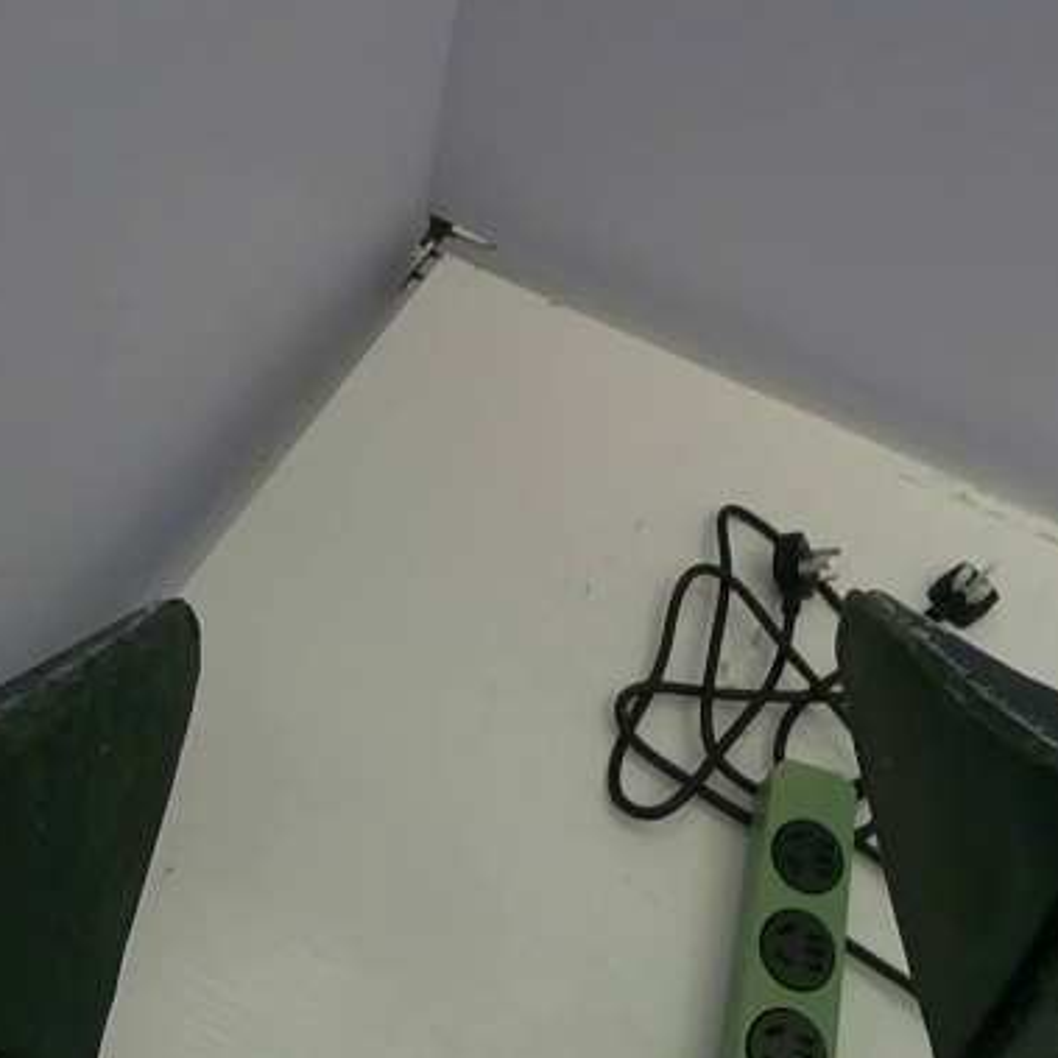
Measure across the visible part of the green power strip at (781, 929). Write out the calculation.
Real size ≈ 4.9 cm
Endpoints: (738, 923), (843, 938)
Size in the image = √((843 − 738)² + (938 − 923)²) = 106 px
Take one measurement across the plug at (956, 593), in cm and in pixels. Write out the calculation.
Real size ≈ 4.1 cm
Endpoints: (930, 590), (997, 599)
Size in the image = √((997 − 930)² + (599 − 590)²) = 68 px
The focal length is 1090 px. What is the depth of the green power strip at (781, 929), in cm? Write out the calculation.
Depth = focal length × real size / size in the image = 1090 × 4.9 / 106 = 50.4 cm
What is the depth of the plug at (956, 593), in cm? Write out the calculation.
Depth = focal length × real size / size in the image = 1090 × 4.1 / 68 = 65.7 cm
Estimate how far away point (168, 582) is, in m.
0.61
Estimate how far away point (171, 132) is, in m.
0.46
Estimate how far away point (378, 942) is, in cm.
50.6
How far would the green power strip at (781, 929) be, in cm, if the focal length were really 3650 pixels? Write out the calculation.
Depth = focal length × real size / size in the image = 3650 × 4.9 / 106 = 168.7 cm
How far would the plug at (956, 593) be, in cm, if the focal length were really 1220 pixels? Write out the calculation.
Depth = focal length × real size / size in the image = 1220 × 4.1 / 68 = 73.6 cm
